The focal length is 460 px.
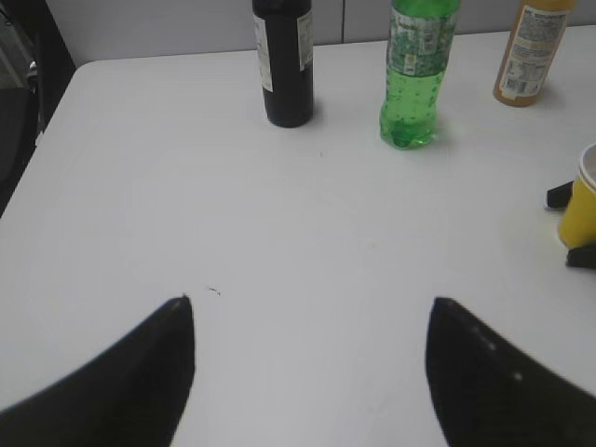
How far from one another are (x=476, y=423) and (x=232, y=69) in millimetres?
579

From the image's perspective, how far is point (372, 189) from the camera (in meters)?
0.448

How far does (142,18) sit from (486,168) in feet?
1.547

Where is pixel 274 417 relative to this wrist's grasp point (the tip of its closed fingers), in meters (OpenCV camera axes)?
(-0.020, 0.105, 0.184)

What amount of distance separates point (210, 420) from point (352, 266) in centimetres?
15.9

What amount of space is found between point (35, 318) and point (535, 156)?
48.2cm

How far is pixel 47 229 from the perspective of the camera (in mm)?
420

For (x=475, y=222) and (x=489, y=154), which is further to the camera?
(x=489, y=154)

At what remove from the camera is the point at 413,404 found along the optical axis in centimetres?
30.8

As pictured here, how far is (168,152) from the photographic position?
1.619 feet

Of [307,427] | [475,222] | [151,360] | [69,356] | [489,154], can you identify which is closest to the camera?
[151,360]

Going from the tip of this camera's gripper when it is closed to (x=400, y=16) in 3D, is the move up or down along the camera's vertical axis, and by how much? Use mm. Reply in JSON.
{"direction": "up", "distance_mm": 198}

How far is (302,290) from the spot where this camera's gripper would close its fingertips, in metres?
0.252

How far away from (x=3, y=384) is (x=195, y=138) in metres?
0.290

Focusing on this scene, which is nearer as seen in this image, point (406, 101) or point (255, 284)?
point (255, 284)

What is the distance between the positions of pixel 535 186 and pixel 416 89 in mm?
148

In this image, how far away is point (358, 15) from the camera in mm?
626

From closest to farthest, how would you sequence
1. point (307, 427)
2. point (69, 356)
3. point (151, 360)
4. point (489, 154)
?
1. point (151, 360)
2. point (307, 427)
3. point (69, 356)
4. point (489, 154)

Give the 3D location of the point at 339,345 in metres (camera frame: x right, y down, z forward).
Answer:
(0.028, 0.099, 0.338)

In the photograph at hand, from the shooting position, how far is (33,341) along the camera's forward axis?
1.131 feet

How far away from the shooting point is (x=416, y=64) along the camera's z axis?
1.362 feet

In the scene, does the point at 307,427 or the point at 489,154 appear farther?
the point at 489,154

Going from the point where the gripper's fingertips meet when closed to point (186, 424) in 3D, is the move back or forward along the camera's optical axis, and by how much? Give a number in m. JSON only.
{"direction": "forward", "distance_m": 0.183}

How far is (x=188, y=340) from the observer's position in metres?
0.113

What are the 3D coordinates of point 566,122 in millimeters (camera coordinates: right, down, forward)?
(295, -97, 512)

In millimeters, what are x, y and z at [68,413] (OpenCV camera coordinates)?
(-34, 30, 68)

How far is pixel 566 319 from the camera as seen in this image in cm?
34.6
